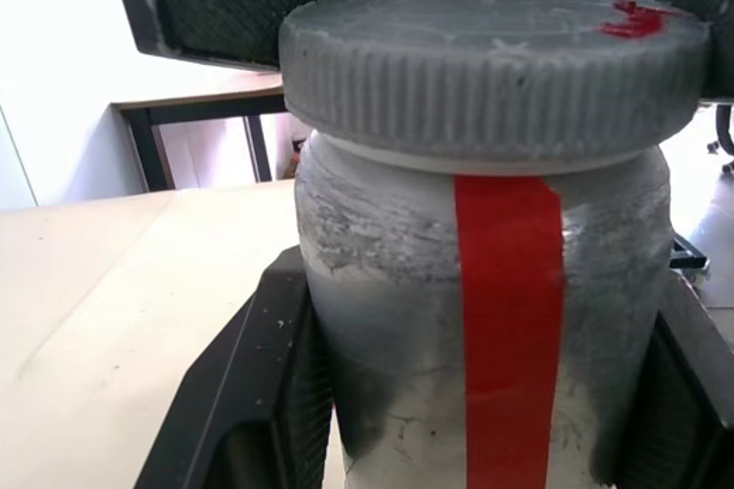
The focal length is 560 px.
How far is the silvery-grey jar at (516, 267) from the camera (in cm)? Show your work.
Actual span ≈ 4.3 cm
Endpoints: (305, 267), (668, 267)
Span in pixels = 668 − 305 = 363 px
Distance from the camera = focal length × actual span / span in pixels = 560 × 4.3 / 363 = 6.6 cm
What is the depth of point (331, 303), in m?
0.066
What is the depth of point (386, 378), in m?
0.064
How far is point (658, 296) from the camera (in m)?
0.064
